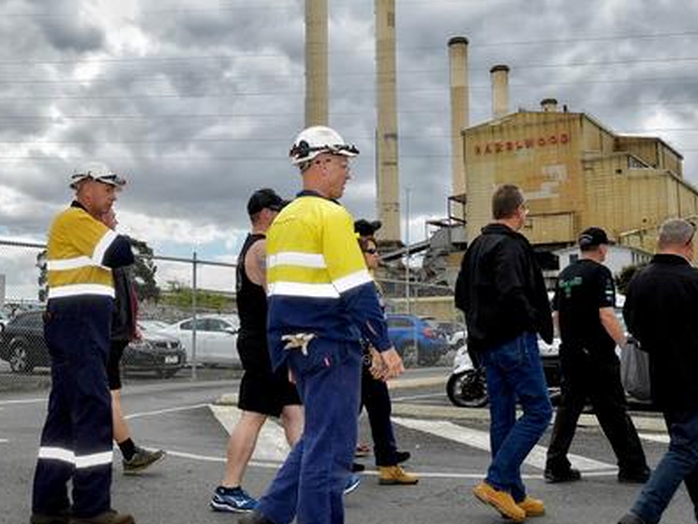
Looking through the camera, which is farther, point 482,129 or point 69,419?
point 482,129

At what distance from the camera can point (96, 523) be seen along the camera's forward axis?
4958 millimetres

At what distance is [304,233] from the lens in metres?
4.10

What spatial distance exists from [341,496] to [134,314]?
360 cm

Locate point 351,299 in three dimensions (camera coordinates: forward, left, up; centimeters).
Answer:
(400, -1, -16)

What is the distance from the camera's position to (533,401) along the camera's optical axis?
18.3 ft

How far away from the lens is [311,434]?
4.04 meters

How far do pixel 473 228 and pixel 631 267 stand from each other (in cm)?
1928

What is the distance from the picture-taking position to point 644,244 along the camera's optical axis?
2212 inches

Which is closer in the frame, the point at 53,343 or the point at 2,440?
the point at 53,343

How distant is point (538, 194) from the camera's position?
204 ft

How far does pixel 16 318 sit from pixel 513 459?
11268 mm

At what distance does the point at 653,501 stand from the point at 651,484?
0.35 ft

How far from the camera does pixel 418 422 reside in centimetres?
1084

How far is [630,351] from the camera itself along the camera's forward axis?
26.2 feet

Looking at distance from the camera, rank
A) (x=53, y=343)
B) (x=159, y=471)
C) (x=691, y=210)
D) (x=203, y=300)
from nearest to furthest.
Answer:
(x=53, y=343), (x=159, y=471), (x=203, y=300), (x=691, y=210)

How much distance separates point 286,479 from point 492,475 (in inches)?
67.8

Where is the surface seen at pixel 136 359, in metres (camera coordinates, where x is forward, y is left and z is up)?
(18.01, 4.04, -1.84)

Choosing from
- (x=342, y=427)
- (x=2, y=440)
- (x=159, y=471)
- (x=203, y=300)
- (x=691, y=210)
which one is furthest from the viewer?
(x=691, y=210)

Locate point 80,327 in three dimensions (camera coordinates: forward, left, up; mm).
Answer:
(4985, 1419, -344)

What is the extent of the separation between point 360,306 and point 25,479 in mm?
3755

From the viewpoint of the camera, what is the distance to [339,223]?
160 inches

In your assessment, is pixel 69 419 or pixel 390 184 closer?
pixel 69 419
